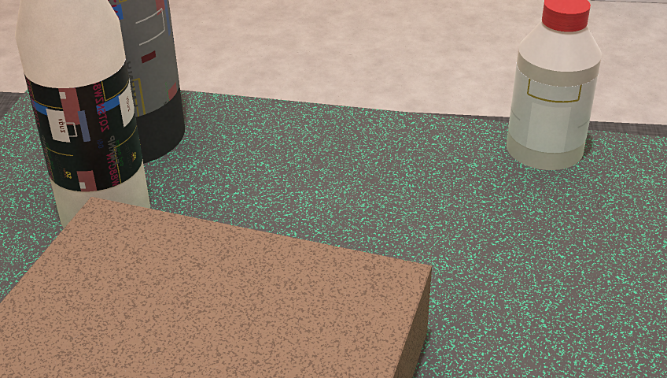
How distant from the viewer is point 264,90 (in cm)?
254.4

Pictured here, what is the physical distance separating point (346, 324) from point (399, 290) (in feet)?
0.122

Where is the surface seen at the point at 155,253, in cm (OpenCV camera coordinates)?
(-9.8, 3.6, 51.0)

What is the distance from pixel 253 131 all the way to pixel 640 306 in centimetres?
30.9

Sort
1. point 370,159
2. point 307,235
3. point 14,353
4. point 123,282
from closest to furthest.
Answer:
point 14,353, point 123,282, point 307,235, point 370,159

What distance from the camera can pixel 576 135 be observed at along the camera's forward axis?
2.115 feet

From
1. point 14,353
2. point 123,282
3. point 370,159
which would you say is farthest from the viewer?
point 370,159

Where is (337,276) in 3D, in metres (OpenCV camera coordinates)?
(0.002, 0.047, 0.494)

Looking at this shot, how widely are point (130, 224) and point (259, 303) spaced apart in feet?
0.335

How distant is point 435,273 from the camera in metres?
0.573

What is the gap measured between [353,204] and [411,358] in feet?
0.533

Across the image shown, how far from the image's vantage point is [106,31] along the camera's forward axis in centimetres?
52.9

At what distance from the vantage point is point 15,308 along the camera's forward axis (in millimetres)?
478

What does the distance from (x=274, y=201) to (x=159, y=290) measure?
16.1 cm

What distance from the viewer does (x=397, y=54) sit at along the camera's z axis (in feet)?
8.848

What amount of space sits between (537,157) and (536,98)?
0.047 metres

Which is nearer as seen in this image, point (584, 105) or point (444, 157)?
point (584, 105)

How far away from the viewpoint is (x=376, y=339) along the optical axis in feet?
1.502

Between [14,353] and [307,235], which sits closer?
[14,353]

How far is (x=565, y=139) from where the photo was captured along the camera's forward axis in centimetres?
64.2

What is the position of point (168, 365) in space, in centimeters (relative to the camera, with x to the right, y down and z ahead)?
(-8.0, 8.5, 44.6)

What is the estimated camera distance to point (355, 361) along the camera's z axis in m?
0.446

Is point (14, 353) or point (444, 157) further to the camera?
point (444, 157)
